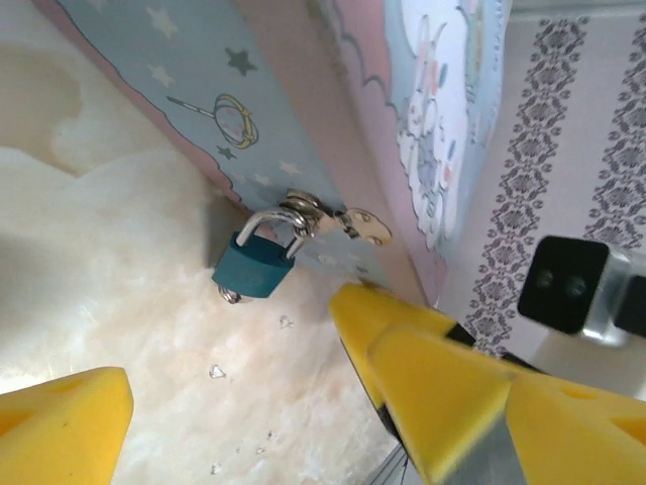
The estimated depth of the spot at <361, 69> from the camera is 3.0 inches.
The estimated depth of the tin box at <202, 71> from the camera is 3.4 inches.
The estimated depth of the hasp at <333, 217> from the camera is 5.1 inches.
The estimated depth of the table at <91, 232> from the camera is 4.4 inches.
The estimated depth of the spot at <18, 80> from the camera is 3.5 inches.
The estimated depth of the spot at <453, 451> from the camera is 4.0 inches.
